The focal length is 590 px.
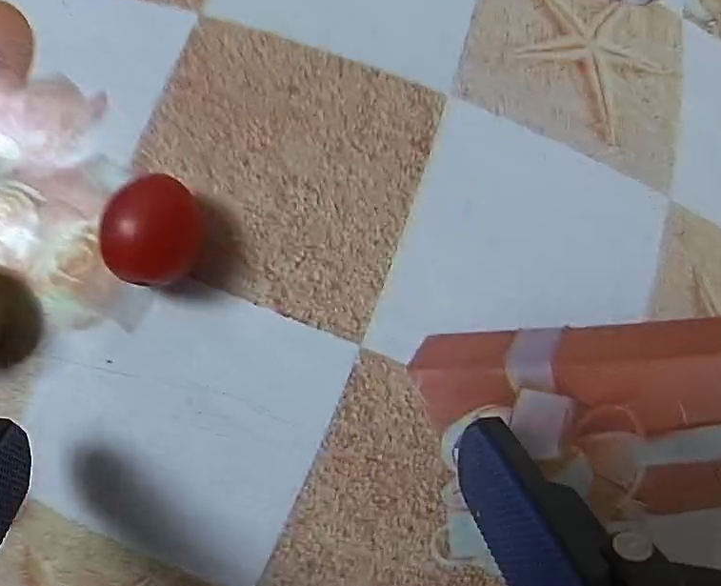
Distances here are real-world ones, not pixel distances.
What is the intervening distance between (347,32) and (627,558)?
12.8cm

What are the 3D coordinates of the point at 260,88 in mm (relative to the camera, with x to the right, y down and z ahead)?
(-23, -49, 132)

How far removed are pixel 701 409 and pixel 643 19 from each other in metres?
0.109

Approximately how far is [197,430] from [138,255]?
0.134ft

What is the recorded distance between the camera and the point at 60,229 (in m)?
0.124

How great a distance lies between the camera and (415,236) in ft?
0.432

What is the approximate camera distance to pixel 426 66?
137mm

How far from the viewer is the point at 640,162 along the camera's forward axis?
0.460ft

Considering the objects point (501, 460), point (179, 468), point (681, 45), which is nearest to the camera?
point (501, 460)

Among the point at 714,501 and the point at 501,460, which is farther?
the point at 714,501

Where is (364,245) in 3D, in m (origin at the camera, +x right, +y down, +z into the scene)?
(0.001, -0.011, 0.130)

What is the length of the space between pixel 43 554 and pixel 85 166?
9.5 cm

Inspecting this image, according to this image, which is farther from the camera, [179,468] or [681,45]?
[681,45]

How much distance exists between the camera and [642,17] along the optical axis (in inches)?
5.77

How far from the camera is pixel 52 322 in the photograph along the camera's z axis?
0.398 feet

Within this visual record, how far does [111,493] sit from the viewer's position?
0.389 feet

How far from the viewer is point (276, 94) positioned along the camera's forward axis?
0.435ft

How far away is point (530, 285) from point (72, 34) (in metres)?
0.131

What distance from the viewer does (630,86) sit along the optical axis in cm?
14.3

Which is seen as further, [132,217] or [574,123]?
[574,123]

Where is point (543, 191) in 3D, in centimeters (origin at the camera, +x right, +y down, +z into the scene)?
(4.5, -2.4, 13.6)

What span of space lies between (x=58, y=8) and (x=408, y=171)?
0.104 m

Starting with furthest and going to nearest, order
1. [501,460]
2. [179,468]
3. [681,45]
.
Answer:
1. [681,45]
2. [179,468]
3. [501,460]
